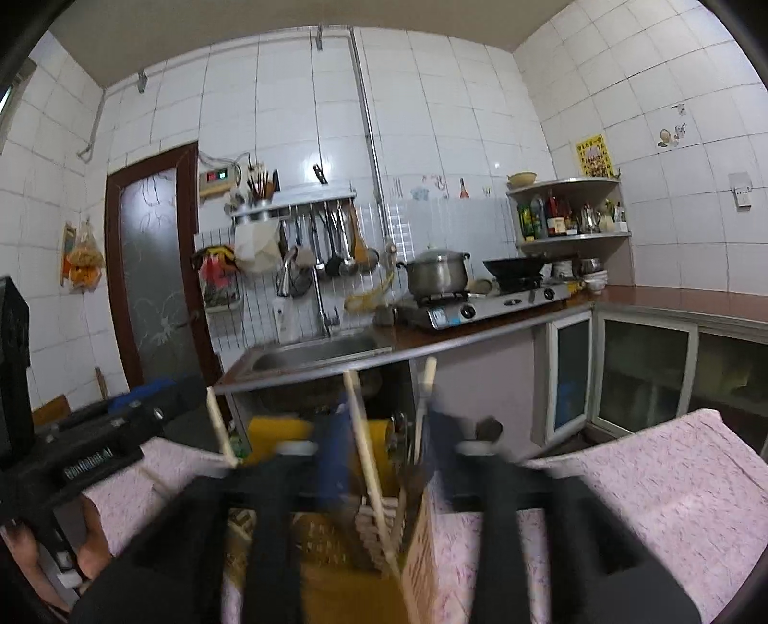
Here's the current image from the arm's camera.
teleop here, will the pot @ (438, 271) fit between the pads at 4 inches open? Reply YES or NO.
NO.

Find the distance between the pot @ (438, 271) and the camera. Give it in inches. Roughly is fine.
Around 43 inches.

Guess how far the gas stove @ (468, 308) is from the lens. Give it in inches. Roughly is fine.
Around 40 inches.

